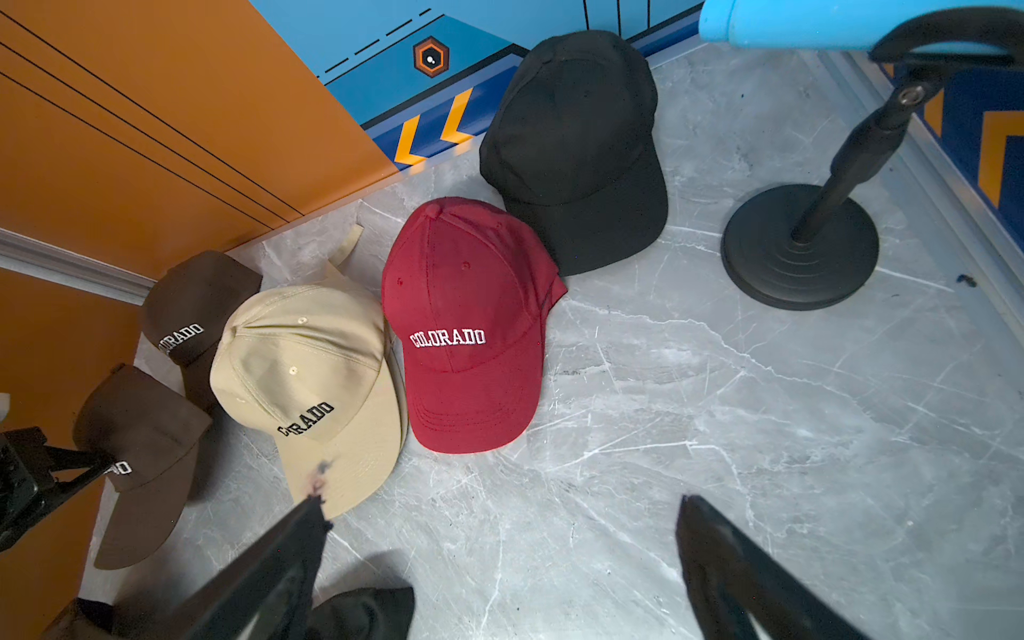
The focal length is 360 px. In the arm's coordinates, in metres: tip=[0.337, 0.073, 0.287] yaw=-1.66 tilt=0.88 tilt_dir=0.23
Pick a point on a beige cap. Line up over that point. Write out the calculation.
Beige cap: pixel (311, 365)
Going straight down, the gripper lands at: (608, 475)
Error right in the picture ~ -0.290 m
Error up in the picture ~ 0.099 m
Picture right, in the arm's axes = (cos(yaw), sin(yaw)) = (cos(-1.66), sin(-1.66)) = (-0.089, -0.996)
Picture up, in the arm's axes = (-sin(yaw), cos(yaw)) = (0.996, -0.089)
Move = error right * picture right + error up * picture up = -0.290 * (-0.089, -0.996) + 0.099 * (0.996, -0.089) = (0.124, 0.280) m
Target = tip + move = (0.337, 0.073) + (0.124, 0.280) = (0.461, 0.353) m
Distance to move = sqrt(0.124**2 + 0.280**2) = 0.306 m
Lined up to begin with (within 0.02 m)? 0.306 >= 0.02, so no
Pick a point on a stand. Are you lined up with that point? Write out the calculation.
Stand: pixel (798, 248)
Going straight down, the gripper lands at: (608, 475)
Error right in the picture ~ 0.183 m
Error up in the picture ~ 0.177 m
Picture right, in the arm's axes = (cos(yaw), sin(yaw)) = (cos(-1.66), sin(-1.66)) = (-0.089, -0.996)
Picture up, in the arm's axes = (-sin(yaw), cos(yaw)) = (0.996, -0.089)
Move = error right * picture right + error up * picture up = 0.183 * (-0.089, -0.996) + 0.177 * (0.996, -0.089) = (0.160, -0.198) m
Target = tip + move = (0.337, 0.073) + (0.160, -0.198) = (0.497, -0.125) m
Distance to move = sqrt(0.160**2 + (-0.198)**2) = 0.255 m
Lined up (within 0.02 m)? 0.255 >= 0.02, so no
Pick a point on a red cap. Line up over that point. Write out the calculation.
Red cap: pixel (466, 322)
Going straight down, the gripper lands at: (608, 475)
Error right in the picture ~ -0.107 m
Error up in the picture ~ 0.124 m
Picture right, in the arm's axes = (cos(yaw), sin(yaw)) = (cos(-1.66), sin(-1.66)) = (-0.089, -0.996)
Picture up, in the arm's axes = (-sin(yaw), cos(yaw)) = (0.996, -0.089)
Move = error right * picture right + error up * picture up = -0.107 * (-0.089, -0.996) + 0.124 * (0.996, -0.089) = (0.133, 0.096) m
Target = tip + move = (0.337, 0.073) + (0.133, 0.096) = (0.470, 0.169) m
Distance to move = sqrt(0.133**2 + 0.096**2) = 0.164 m
Lined up to begin with (within 0.02 m)? 0.164 >= 0.02, so no
